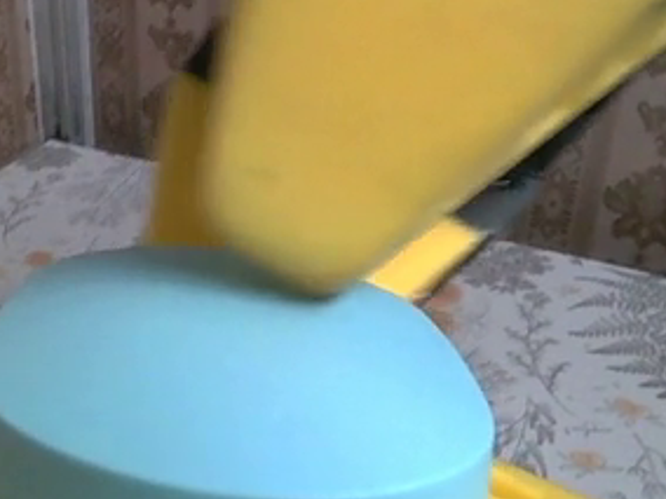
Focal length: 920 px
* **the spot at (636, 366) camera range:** 23.5 inches
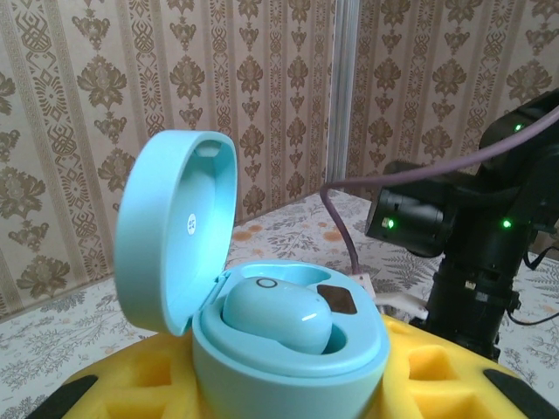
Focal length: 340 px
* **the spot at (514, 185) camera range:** 9.3 inches
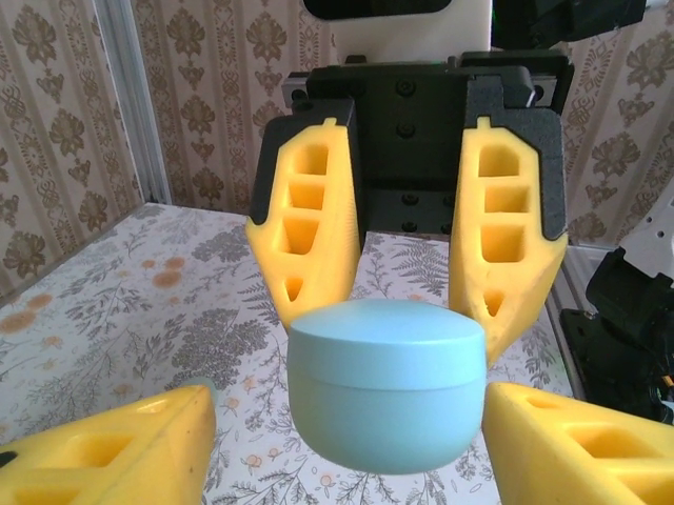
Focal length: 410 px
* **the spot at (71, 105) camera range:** 25.0 inches
